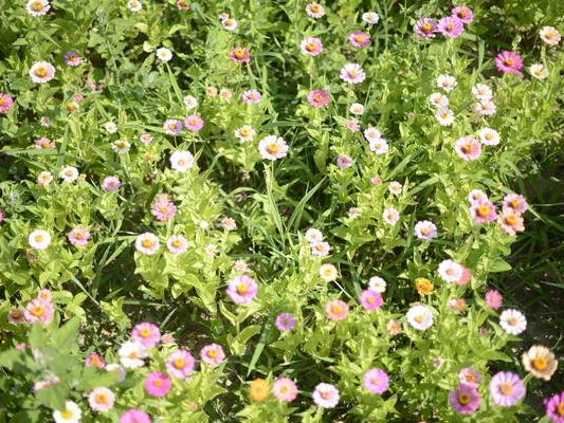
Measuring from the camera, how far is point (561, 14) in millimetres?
3874

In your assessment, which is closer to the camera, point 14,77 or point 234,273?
point 234,273

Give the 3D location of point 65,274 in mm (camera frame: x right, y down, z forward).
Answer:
(-972, 282, 2911)

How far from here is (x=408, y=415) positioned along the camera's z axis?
2.74 metres

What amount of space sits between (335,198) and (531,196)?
110cm

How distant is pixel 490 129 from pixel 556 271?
756 millimetres

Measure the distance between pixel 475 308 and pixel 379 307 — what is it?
56 cm

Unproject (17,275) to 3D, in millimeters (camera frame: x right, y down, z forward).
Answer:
(-1160, 281, 2849)

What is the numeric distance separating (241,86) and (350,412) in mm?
1980

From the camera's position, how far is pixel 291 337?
2746 millimetres

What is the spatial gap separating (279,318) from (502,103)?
170cm

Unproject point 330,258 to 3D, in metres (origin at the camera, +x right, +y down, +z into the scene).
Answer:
(0.23, 0.23, 3.13)

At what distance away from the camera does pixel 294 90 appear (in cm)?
387

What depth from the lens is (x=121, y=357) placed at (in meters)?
2.35

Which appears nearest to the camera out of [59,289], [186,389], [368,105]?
[186,389]

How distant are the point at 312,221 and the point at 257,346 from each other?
764 millimetres

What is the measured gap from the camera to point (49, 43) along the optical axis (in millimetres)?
3489

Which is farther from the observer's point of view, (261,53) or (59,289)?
(261,53)

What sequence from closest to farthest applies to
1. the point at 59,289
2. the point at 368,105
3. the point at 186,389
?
the point at 186,389 < the point at 59,289 < the point at 368,105

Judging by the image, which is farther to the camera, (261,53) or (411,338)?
(261,53)

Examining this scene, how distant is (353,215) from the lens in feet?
10.0

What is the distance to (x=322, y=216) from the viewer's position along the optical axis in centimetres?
320

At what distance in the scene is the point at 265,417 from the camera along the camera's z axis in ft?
8.13
